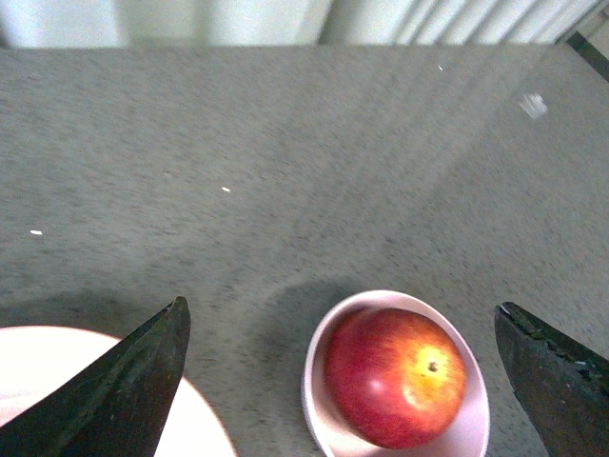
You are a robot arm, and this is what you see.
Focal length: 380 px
Considering only the image's vertical axis, the way the bowl seen at (463,438) lies from the apple seen at (394,368) is down.
In camera directions, the plate seen at (41,357) must be moved to the apple seen at (394,368) by 18.1 centimeters right, 0.7 centimeters down and 0.6 centimeters forward.
Increasing the gripper's distance from the bowl seen at (463,438) requires a lateral move to the left.
